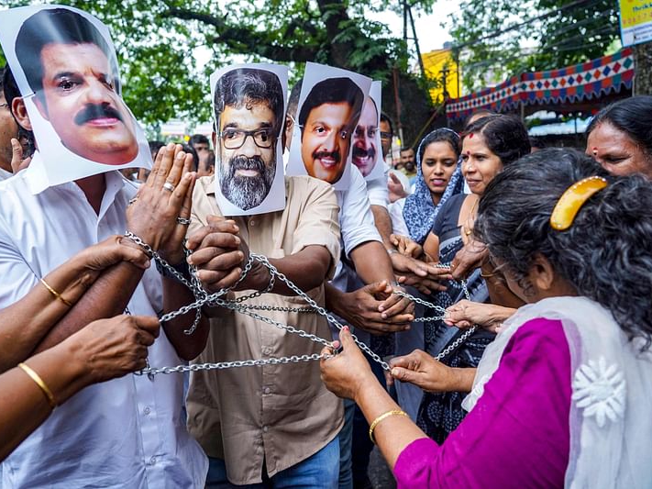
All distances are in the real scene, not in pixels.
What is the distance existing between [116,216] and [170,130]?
128ft

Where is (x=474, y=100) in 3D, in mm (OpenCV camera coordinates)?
(3164, -3069, 12226)

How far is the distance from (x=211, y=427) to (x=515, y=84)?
34.1 ft

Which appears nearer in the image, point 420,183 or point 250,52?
point 420,183

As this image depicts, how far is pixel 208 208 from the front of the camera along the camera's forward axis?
2179mm

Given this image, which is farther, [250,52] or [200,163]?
[250,52]

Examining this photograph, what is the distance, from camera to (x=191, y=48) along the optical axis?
13.6 metres

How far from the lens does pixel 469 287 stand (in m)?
2.64

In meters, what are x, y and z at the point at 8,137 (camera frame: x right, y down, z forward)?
(-1.79, -0.61, 3.18)

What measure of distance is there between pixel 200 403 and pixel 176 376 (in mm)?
438

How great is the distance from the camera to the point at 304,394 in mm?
2167

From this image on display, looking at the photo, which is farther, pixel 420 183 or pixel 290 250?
pixel 420 183

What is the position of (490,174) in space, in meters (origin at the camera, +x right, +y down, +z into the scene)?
(0.82, -0.35, 2.85)

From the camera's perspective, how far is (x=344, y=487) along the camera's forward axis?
96.5 inches

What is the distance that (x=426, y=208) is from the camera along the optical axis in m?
4.09

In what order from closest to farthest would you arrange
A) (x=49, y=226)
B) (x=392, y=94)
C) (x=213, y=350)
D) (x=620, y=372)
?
(x=620, y=372) → (x=49, y=226) → (x=213, y=350) → (x=392, y=94)

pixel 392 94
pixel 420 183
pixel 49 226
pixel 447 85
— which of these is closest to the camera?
pixel 49 226

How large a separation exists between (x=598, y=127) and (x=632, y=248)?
6.06ft

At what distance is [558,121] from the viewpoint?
1650 cm

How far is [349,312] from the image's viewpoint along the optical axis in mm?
2450

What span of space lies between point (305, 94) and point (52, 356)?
1.83m

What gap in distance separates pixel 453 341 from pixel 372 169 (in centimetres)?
116

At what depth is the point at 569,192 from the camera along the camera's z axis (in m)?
1.37
